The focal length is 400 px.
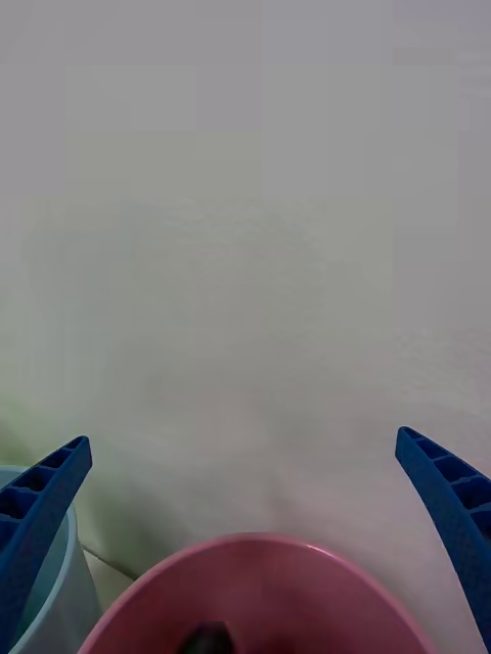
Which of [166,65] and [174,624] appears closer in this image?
[166,65]

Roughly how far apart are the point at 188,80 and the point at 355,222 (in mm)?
104

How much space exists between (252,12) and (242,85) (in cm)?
2.6

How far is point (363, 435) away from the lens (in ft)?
0.69

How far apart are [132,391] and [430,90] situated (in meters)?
0.25

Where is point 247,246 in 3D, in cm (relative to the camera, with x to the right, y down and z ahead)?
(0.3, -4.2, 20.5)

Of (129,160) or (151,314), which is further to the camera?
(151,314)

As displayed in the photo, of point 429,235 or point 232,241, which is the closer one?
point 429,235

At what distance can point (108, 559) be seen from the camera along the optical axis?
1.391 feet

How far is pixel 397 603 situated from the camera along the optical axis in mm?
189

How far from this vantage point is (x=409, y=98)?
0.482ft

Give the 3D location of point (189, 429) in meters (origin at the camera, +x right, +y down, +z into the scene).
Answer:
(-0.035, 0.069, 0.277)

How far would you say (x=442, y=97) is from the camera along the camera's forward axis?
142mm

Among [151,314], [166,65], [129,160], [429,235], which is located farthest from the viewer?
[151,314]

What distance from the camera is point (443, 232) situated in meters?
0.16

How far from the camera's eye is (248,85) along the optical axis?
6.88 inches

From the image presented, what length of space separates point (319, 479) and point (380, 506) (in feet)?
0.12

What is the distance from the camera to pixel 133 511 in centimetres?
35.3

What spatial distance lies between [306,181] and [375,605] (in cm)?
20.8

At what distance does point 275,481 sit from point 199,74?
23.1 centimetres

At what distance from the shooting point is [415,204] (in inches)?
6.31

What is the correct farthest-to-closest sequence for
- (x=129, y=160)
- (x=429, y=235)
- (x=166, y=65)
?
(x=129, y=160), (x=166, y=65), (x=429, y=235)

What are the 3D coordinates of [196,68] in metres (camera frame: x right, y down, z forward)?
(-0.020, -0.120, 0.183)
